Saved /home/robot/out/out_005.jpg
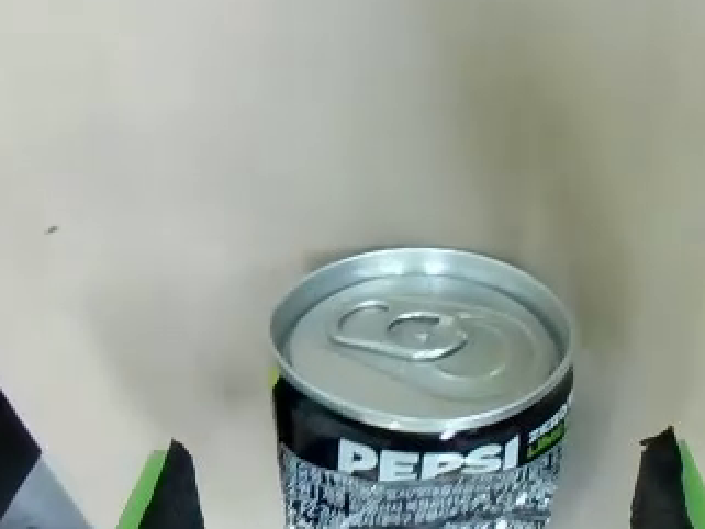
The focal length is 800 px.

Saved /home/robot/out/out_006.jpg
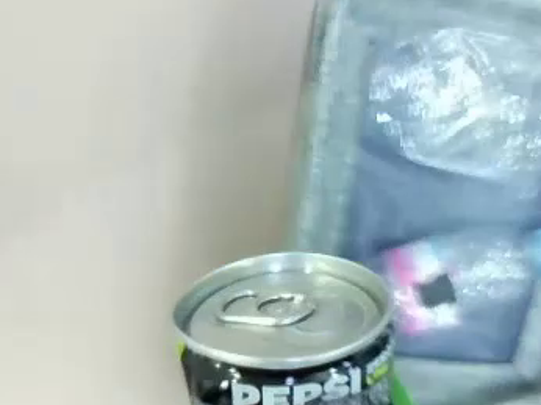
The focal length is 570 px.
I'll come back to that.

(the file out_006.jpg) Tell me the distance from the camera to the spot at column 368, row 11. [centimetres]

33 cm.

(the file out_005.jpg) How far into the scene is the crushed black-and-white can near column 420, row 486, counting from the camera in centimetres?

12 cm.

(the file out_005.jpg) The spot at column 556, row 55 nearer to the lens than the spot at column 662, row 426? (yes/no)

Yes.

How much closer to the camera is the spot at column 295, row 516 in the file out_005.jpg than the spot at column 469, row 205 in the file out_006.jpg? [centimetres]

24 cm.

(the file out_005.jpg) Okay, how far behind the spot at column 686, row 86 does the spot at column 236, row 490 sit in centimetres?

7 cm.

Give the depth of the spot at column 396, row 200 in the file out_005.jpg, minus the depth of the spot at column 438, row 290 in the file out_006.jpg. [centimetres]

-18 cm.

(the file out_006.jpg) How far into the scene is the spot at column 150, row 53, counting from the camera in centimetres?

35 cm.

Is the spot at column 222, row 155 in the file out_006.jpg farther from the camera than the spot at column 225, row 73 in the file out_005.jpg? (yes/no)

Yes.

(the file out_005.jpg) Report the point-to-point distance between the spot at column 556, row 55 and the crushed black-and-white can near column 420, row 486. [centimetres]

7 cm.

